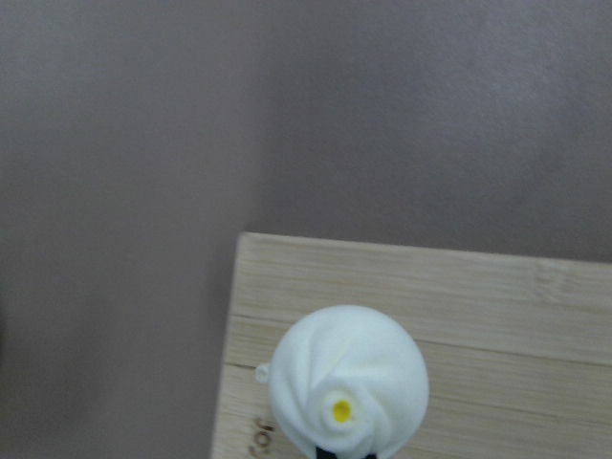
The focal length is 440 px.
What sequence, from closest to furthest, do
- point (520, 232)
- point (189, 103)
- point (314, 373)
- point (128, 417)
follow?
1. point (314, 373)
2. point (520, 232)
3. point (128, 417)
4. point (189, 103)

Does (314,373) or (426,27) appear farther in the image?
(426,27)

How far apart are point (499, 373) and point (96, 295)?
0.701ft

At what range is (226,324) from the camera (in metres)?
0.23

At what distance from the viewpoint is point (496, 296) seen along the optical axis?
19.4 cm

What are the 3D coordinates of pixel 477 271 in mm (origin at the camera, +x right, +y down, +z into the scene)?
(76, 19, 198)

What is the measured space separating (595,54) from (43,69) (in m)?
0.32

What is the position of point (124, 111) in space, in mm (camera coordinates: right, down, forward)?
(-111, -71, 269)

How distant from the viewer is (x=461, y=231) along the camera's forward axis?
0.718 ft

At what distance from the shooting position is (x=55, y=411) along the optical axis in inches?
9.66

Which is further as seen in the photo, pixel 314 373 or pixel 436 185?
pixel 436 185

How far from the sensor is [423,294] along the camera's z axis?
20.0 cm

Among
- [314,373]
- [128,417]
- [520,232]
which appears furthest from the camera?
[128,417]

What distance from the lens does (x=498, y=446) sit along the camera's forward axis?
18.1cm

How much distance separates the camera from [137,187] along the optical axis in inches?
10.20

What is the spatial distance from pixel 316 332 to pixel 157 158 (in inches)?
6.15

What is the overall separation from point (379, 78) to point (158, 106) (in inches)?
5.16

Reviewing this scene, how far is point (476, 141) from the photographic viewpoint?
225mm

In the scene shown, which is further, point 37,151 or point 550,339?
point 37,151

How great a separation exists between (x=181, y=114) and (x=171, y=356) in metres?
0.14

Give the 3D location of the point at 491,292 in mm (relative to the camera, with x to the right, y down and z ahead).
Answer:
(81, 28, 195)

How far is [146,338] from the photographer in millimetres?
242

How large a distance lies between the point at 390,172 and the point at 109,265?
0.547ft
